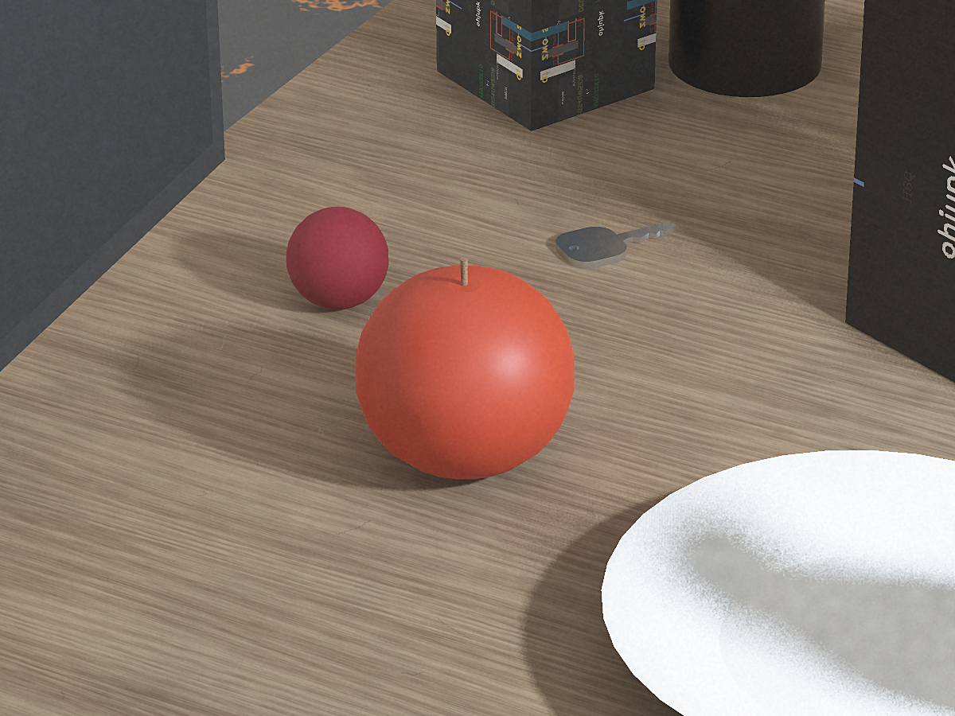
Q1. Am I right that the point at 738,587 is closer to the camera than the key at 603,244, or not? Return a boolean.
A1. True

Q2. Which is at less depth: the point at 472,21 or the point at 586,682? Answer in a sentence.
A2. Looking at the point at 472,21 and the point at 586,682, what sits nearer the lens is the point at 586,682.

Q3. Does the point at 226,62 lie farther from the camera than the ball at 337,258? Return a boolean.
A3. True

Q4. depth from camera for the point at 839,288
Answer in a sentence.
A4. In camera coordinates, the point at 839,288 has a depth of 1.36 m.

